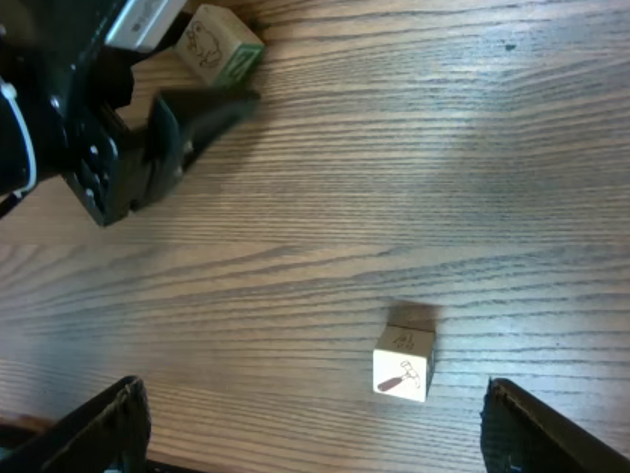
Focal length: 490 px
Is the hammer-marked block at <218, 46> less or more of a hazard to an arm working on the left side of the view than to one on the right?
More
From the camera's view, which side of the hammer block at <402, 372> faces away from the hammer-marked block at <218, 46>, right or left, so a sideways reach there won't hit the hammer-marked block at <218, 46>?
Right
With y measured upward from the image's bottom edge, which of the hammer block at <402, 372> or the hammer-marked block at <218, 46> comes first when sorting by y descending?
The hammer-marked block
